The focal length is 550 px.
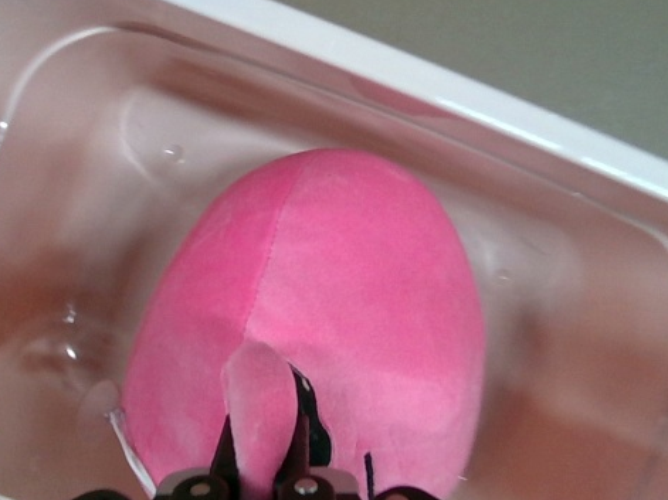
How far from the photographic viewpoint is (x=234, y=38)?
17.2cm

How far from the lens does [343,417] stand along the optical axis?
0.178m

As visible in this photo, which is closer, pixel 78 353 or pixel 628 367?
pixel 628 367

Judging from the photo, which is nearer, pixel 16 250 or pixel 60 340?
pixel 16 250

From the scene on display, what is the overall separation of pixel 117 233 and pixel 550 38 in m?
0.271

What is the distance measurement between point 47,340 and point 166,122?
0.143 meters

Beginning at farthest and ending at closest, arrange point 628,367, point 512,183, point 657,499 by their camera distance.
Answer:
1. point 512,183
2. point 628,367
3. point 657,499

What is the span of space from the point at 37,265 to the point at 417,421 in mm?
210

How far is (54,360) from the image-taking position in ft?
1.011

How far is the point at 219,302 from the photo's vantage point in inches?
7.09

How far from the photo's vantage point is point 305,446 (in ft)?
0.451

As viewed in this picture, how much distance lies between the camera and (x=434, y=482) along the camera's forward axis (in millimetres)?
200

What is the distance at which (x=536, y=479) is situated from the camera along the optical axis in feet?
1.061

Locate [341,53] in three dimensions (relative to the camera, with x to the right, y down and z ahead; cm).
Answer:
(0.2, -5.9, 16.5)

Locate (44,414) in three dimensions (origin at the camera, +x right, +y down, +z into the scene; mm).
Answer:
(-156, 89, 286)

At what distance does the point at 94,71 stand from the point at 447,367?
20.0 cm

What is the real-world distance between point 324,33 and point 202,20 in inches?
1.50

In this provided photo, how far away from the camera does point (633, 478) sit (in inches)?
10.10

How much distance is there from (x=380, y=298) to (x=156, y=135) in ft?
0.567

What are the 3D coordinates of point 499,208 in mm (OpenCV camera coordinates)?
(95, -24, 322)

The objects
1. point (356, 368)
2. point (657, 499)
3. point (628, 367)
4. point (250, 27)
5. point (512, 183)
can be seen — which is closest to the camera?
point (250, 27)

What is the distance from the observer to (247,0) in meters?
0.160

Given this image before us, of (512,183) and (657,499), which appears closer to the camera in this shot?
(657,499)
